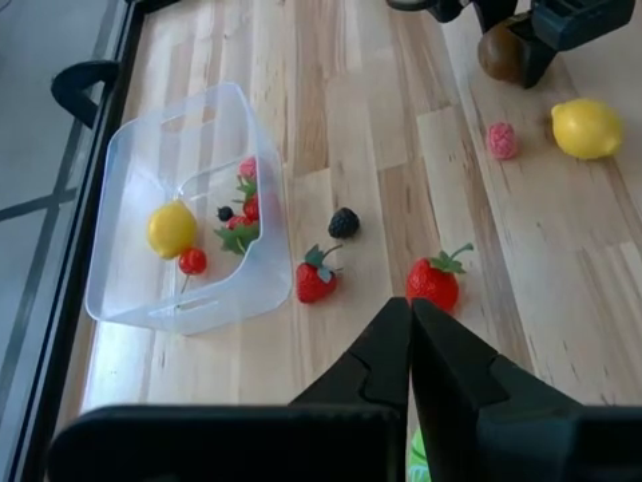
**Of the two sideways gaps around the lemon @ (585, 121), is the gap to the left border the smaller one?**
no

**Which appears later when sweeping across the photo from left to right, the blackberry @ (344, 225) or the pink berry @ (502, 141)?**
the pink berry

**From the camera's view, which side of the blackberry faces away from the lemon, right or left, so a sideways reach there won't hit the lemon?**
left

